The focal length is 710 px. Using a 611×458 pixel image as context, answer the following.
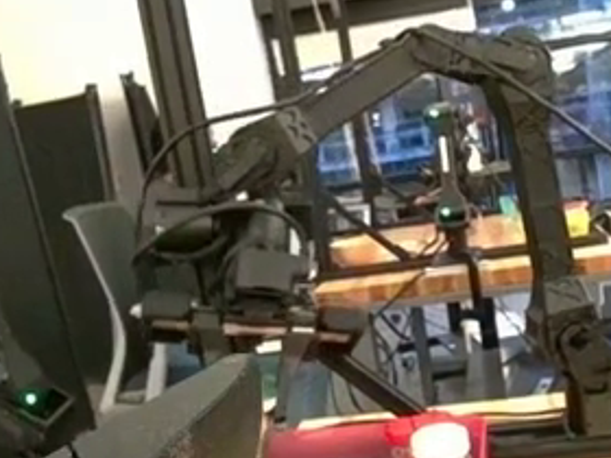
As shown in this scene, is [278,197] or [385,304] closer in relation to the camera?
[278,197]

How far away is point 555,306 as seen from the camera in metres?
0.649

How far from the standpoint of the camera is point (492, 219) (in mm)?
1994

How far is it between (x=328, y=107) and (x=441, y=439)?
1.021 feet

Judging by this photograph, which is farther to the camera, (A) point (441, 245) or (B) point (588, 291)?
(A) point (441, 245)

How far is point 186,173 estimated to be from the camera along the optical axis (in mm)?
729

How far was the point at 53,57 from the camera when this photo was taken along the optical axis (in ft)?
12.544

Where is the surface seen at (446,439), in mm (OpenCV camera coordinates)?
(110, 165, 543)

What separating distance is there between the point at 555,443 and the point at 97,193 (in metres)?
3.309

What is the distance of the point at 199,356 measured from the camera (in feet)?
2.005

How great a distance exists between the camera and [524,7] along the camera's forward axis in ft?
13.637

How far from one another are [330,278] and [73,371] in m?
2.171

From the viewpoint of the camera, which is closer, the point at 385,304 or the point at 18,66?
the point at 385,304

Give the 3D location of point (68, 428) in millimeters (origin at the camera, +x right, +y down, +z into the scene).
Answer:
(-240, 206, 764)

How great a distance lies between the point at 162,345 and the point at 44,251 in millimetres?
3223

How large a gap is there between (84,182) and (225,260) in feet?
10.605

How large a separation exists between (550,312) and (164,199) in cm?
37.7

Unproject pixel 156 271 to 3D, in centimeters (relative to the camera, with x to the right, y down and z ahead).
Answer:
(-13.5, 4.0, 68.8)

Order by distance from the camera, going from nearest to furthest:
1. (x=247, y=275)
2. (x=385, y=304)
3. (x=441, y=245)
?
(x=247, y=275) → (x=385, y=304) → (x=441, y=245)

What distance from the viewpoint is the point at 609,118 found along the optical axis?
4139 mm

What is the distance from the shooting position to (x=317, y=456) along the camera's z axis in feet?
2.324

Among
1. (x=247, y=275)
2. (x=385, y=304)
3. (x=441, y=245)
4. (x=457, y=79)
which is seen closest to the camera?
(x=247, y=275)

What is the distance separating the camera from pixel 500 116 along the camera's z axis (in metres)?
0.648
